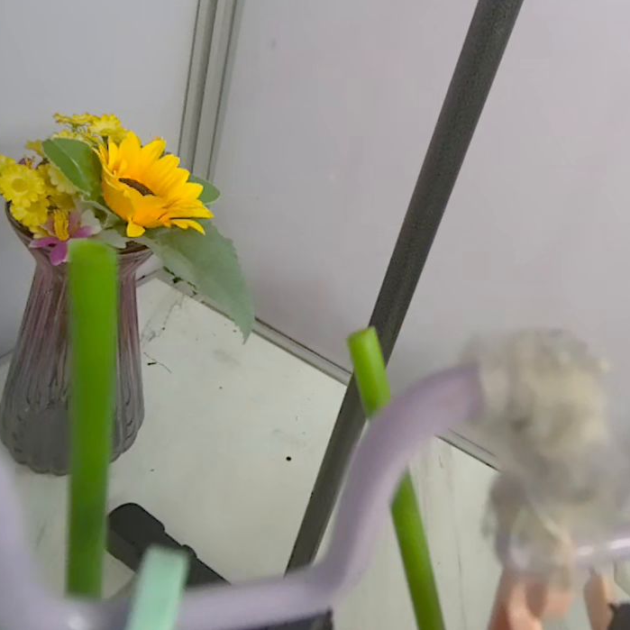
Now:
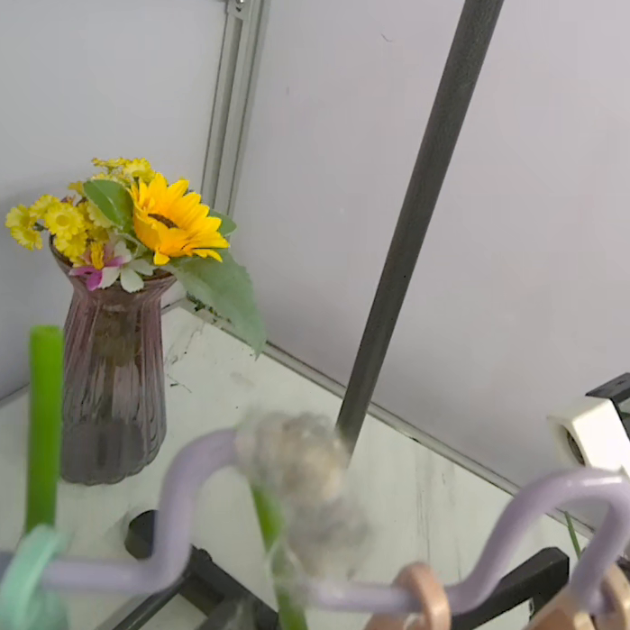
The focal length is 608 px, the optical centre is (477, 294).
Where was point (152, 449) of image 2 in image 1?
[130, 433]
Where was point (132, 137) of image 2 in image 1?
[98, 95]
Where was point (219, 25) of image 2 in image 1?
out of view
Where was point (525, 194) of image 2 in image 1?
[531, 163]
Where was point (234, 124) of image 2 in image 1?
[213, 81]
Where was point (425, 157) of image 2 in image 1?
[451, 116]
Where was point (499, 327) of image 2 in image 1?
[500, 304]
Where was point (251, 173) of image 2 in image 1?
[231, 135]
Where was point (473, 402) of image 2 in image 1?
hidden
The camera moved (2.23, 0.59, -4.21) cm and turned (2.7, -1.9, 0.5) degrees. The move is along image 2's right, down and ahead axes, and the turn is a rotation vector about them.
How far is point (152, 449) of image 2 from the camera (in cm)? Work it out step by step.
Match in image 1: (130, 433)
Lens distortion: small, but non-square pixels can throw off triangulation
Depth ≈ 57.9 cm
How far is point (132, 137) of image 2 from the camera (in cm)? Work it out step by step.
Match in image 1: (98, 95)
Lens distortion: small, but non-square pixels can throw off triangulation
Depth ≈ 61.7 cm
